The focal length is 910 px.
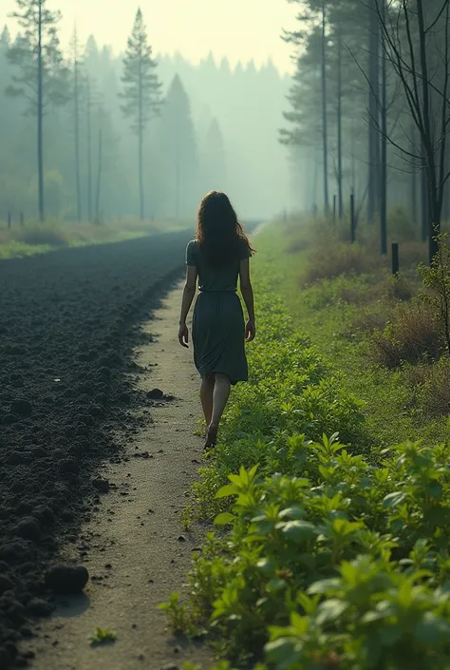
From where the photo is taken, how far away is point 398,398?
957cm

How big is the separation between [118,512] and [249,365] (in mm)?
4475

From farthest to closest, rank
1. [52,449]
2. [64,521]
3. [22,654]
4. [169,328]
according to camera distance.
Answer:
[169,328] > [52,449] > [64,521] > [22,654]

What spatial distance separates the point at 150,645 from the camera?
452 centimetres

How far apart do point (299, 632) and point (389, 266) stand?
19.4m

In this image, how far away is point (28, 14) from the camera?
171 ft

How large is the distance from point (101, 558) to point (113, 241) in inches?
1876

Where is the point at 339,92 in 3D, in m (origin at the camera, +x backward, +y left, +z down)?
(-44.78, -5.62, -11.90)

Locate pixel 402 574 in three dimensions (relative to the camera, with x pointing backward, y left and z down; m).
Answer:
(-3.69, -0.72, 0.97)

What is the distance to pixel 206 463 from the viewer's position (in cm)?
784

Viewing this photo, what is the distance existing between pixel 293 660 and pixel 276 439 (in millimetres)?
3904

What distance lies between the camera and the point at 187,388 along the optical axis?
11.3 m

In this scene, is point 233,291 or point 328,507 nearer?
point 328,507

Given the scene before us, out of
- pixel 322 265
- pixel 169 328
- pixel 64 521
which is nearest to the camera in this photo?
pixel 64 521

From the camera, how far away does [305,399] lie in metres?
8.16

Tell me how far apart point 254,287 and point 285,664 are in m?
18.4

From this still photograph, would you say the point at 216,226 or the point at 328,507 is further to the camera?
the point at 216,226

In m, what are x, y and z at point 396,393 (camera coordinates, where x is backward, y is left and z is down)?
(-9.83, -1.85, 0.64)

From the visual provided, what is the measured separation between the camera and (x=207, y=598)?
193 inches

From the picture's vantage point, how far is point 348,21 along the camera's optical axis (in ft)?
136

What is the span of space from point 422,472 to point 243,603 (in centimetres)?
126

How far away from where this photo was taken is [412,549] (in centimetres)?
507

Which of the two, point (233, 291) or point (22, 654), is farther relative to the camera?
point (233, 291)
